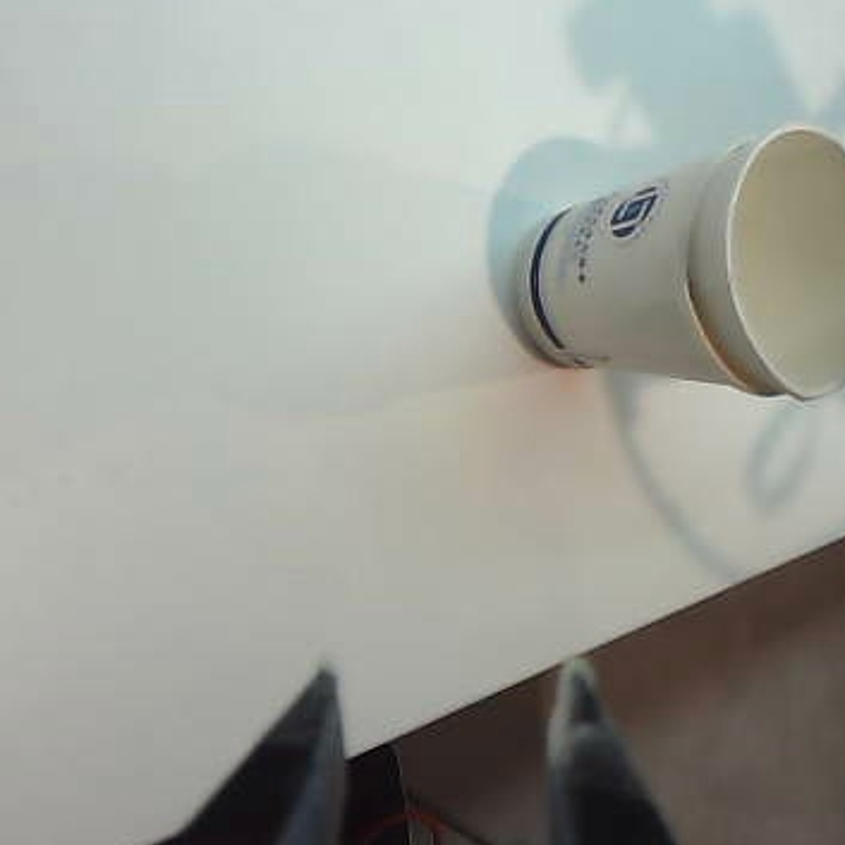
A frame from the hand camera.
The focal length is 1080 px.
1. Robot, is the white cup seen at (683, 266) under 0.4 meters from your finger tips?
Yes
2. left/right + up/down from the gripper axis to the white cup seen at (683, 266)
Right 0.041 meters, down 0.059 meters
